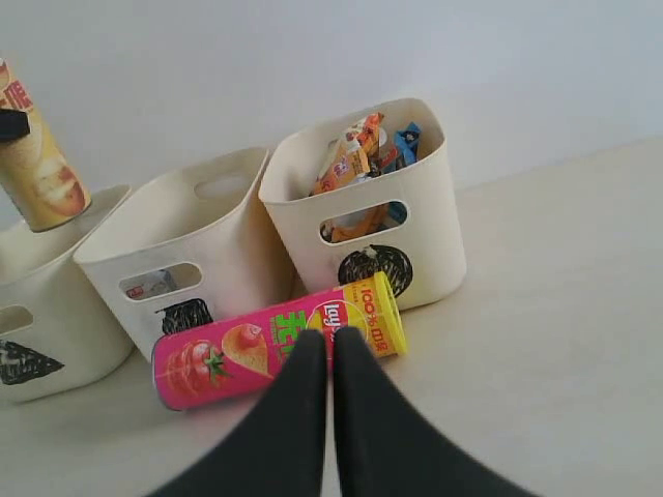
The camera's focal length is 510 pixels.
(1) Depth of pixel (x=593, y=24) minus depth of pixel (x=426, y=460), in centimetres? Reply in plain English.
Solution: Pixel (x=593, y=24) sits 50.4 cm further back.
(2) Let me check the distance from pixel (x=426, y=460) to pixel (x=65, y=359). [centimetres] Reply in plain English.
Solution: They're about 54.7 cm apart.
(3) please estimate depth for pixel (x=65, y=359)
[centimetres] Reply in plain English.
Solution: Maybe 52.5 cm.
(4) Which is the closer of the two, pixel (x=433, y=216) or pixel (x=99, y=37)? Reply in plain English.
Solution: pixel (x=433, y=216)
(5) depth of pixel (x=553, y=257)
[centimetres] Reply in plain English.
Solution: Roughly 48.7 cm from the viewpoint.
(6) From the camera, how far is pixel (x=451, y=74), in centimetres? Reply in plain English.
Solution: 60.3 cm, roughly.
